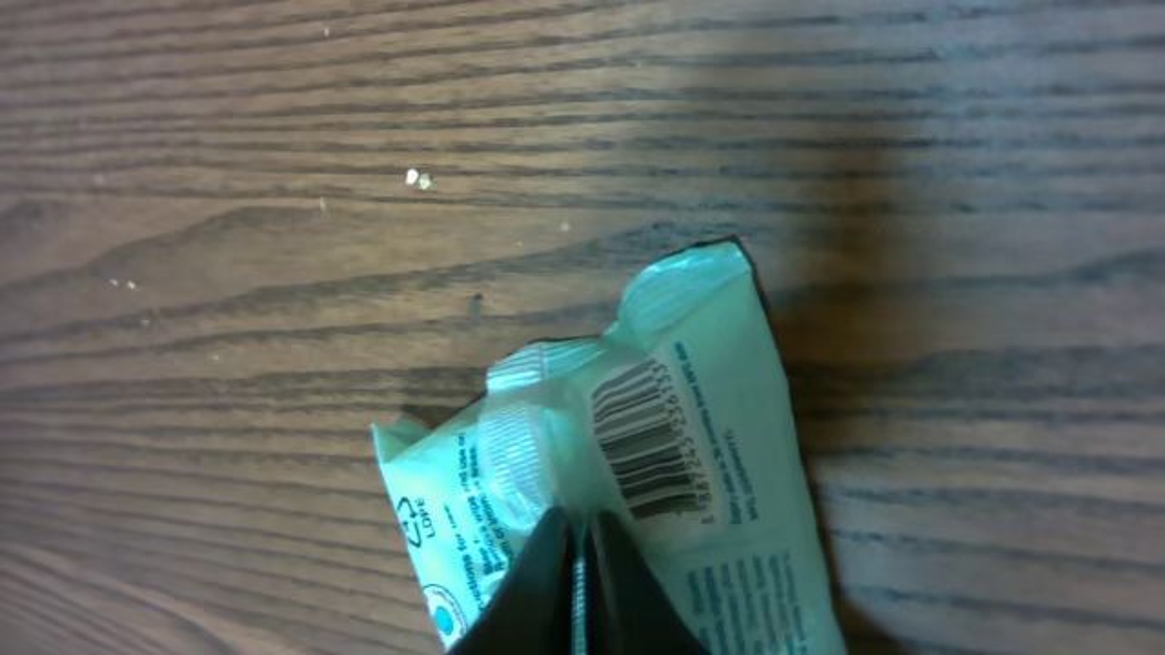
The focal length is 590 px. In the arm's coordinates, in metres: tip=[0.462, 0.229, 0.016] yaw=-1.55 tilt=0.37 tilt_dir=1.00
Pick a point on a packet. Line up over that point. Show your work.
Packet: pixel (729, 512)
Going straight down, the gripper lands at: (615, 474)
Error right in the image ≈ 0.023 m
Error up in the image ≈ 0.008 m, after correcting for the viewing angle (in raw pixels, the point is below the landing spot)
Image right, in the arm's axes = (cos(yaw), sin(yaw)) = (cos(-1.55), sin(-1.55)) = (0.021, -1.000)
Image up, in the arm's axes = (-sin(yaw), cos(yaw)) = (1.000, 0.021)
Move = error right × image right + error up × image up = 0.023 × (0.021, -1.000) + 0.008 × (1.000, 0.021) = (0.008, -0.023) m
Goal = tip + move = (0.462, 0.229) + (0.008, -0.023) = (0.470, 0.206) m
Length of the move = √(0.008² + (-0.023)²) = 0.024 m
Lined up before moving (within 0.02 m)? 0.024 ≥ 0.02, so no
